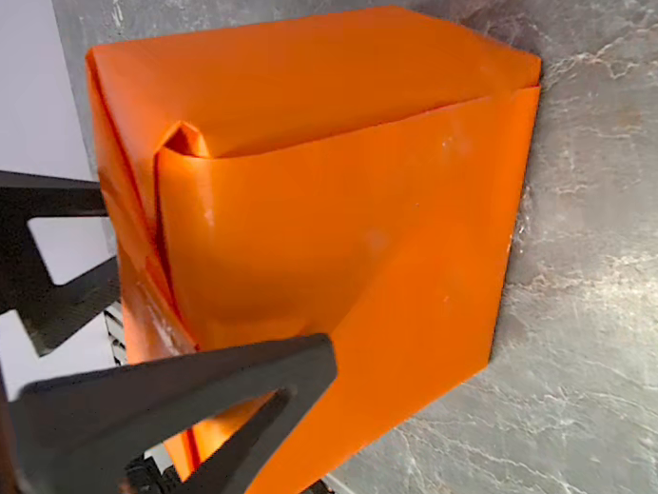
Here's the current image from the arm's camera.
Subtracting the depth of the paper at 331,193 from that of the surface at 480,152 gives 3.3 cm.
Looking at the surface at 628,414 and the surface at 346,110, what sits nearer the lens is the surface at 346,110.
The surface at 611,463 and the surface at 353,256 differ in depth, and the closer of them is the surface at 353,256.
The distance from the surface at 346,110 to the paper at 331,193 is 2.2 cm.
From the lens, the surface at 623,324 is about 22.6 cm away.
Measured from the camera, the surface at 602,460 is 25.3 cm away.
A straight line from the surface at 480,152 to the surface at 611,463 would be 13.3 cm long.
